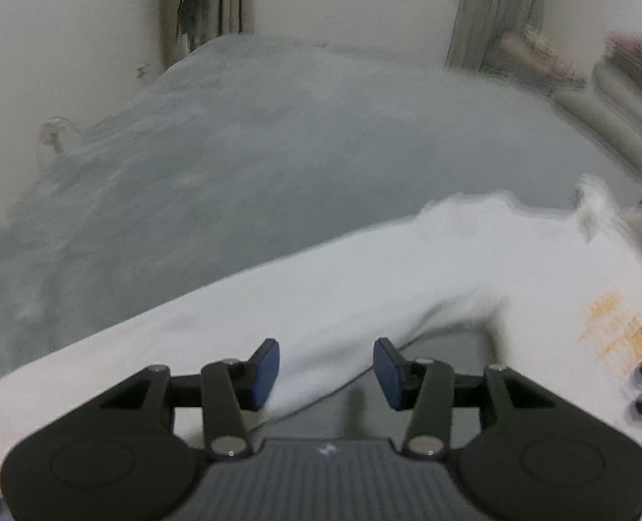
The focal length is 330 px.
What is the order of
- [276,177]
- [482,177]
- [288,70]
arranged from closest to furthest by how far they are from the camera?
1. [276,177]
2. [482,177]
3. [288,70]

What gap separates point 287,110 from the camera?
19.17 inches

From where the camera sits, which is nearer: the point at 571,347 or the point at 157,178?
the point at 571,347

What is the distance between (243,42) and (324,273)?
114.3 centimetres

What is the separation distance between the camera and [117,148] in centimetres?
34.6

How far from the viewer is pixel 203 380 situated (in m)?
0.089

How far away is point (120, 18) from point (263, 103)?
150.8 centimetres

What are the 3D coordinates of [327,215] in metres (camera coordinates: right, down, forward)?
(0.006, -0.040, 0.293)

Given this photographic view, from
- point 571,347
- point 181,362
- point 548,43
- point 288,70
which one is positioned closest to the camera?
point 181,362

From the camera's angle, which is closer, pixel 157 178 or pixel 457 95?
pixel 157 178

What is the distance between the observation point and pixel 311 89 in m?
0.593

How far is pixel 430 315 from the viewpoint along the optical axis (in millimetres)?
214

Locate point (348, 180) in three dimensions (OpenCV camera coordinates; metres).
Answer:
(0.028, -0.085, 0.344)

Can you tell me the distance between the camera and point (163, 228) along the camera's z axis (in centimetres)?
25.2

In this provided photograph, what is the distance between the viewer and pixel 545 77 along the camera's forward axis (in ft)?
4.574

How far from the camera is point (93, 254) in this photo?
0.220 meters

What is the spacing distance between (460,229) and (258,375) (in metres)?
0.247

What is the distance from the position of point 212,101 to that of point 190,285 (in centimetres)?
41.4

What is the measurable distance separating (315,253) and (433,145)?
31.4 cm

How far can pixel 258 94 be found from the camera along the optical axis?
54.1 centimetres

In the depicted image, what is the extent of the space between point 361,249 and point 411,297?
5.6cm

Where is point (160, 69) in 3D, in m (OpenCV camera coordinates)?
(-1.062, -1.268, 1.754)
